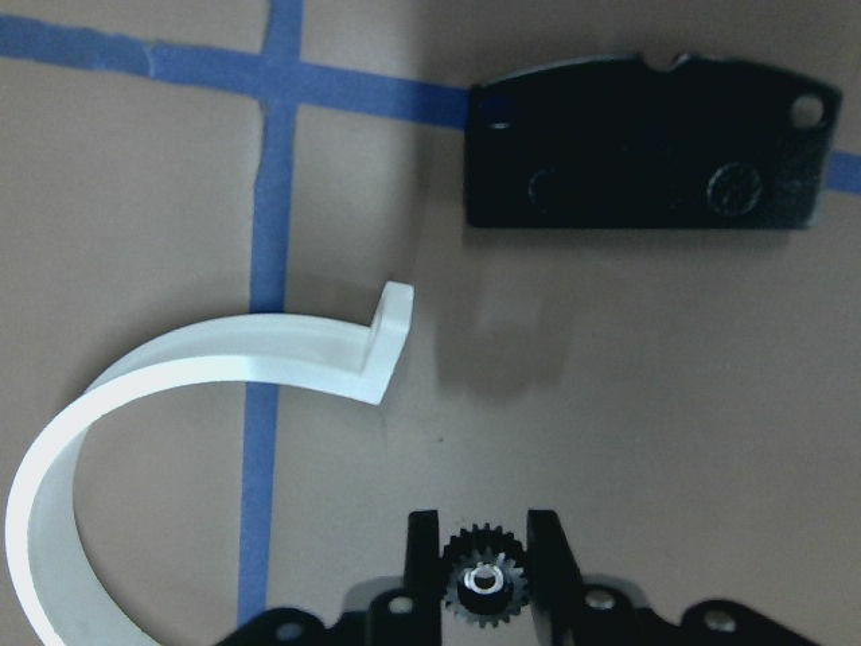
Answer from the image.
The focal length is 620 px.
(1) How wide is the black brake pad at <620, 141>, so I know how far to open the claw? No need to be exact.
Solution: Roughly 4 cm.
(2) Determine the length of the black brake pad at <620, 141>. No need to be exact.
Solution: Roughly 9 cm.
